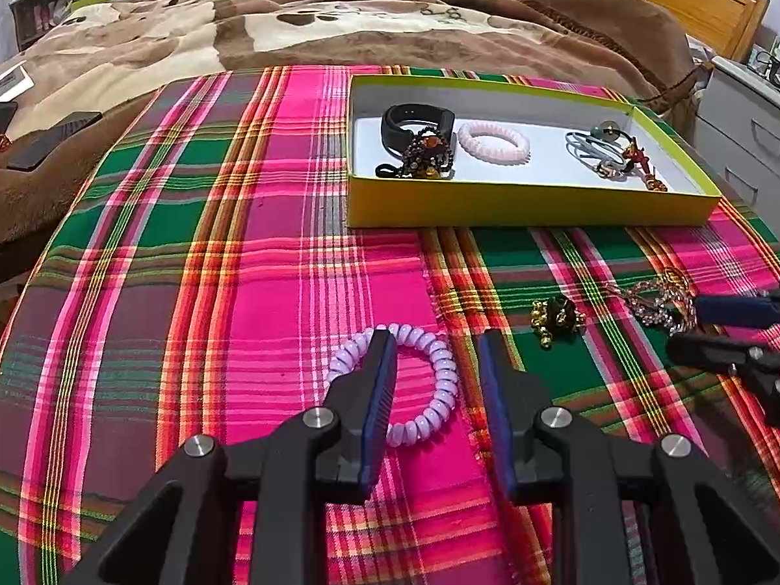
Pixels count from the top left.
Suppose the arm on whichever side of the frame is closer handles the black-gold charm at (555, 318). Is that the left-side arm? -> no
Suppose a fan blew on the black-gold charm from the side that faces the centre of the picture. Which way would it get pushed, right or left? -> right
